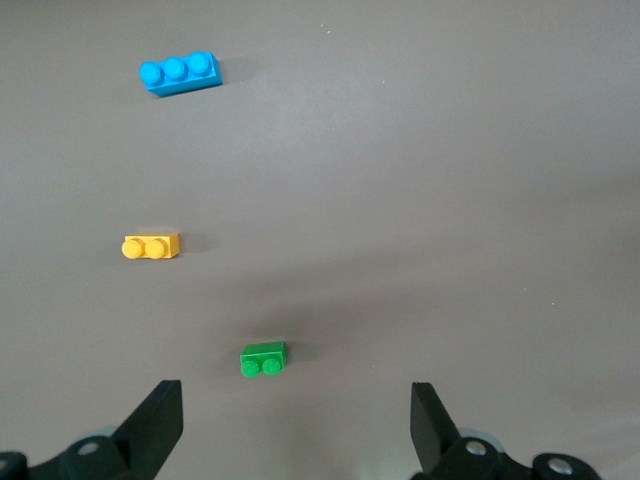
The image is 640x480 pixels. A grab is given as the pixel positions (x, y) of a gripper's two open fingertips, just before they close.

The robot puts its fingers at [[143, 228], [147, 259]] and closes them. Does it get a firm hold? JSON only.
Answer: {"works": true}

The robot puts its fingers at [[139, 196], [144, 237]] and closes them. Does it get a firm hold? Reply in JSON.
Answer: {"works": false, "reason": "finger_hits_object"}

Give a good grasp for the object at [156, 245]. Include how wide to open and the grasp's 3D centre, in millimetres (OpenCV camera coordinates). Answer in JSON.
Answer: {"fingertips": [[152, 227], [154, 261]], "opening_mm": 49, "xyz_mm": [-244, 0, 557]}

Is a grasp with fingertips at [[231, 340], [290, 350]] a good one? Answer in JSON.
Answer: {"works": false, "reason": "slips"}

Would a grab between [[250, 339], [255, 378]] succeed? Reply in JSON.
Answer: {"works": true}

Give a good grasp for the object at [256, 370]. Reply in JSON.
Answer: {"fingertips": [[236, 357], [290, 359]]}

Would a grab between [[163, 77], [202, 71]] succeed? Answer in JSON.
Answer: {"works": false, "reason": "too_narrow"}

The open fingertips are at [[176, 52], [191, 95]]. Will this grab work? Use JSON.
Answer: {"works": true}

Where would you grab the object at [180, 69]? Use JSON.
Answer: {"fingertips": [[178, 53], [188, 94]]}

